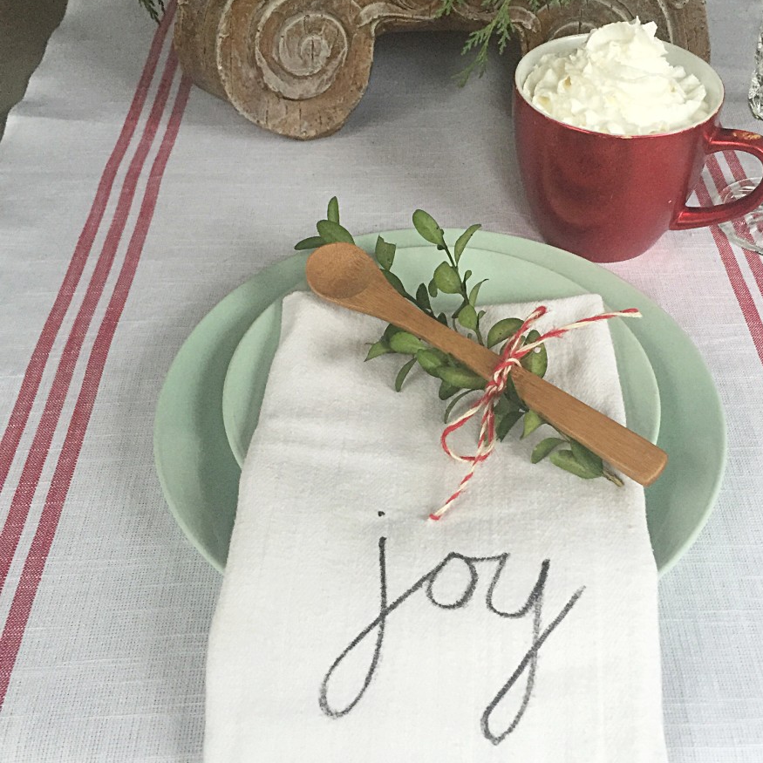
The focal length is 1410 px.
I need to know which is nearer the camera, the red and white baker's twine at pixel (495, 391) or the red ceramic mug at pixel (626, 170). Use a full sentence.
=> Depth-wise, of the red and white baker's twine at pixel (495, 391) and the red ceramic mug at pixel (626, 170), the nearer is the red and white baker's twine.
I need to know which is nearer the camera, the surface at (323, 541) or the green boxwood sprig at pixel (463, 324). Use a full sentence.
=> Depth-wise, of the surface at (323, 541) and the green boxwood sprig at pixel (463, 324), the nearer is the surface at (323, 541).
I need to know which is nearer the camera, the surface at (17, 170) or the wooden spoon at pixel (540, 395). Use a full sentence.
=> Depth-wise, of the surface at (17, 170) and the wooden spoon at pixel (540, 395), the nearer is the wooden spoon at pixel (540, 395).
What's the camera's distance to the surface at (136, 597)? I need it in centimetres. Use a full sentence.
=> The surface at (136, 597) is at a depth of 59 cm.
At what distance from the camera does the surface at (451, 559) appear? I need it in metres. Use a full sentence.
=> The distance between the lens and the surface at (451, 559) is 0.55 m.
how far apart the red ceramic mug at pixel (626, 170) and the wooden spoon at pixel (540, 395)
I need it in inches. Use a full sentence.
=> The actual distance between the red ceramic mug at pixel (626, 170) and the wooden spoon at pixel (540, 395) is close to 6 in.
